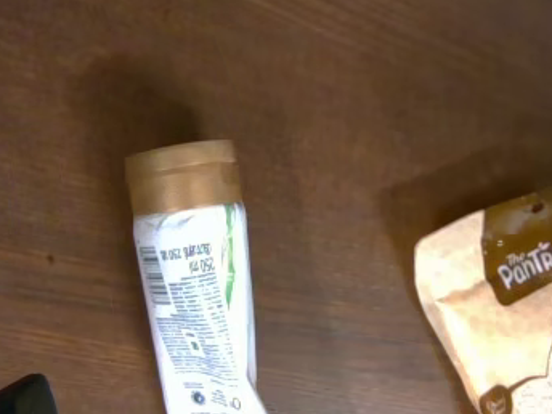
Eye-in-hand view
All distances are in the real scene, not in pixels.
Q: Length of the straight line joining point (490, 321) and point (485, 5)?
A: 7.3 inches
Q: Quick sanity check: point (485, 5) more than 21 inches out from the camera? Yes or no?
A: no
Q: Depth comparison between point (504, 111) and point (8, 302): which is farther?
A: point (504, 111)
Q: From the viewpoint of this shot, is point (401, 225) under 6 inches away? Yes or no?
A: no
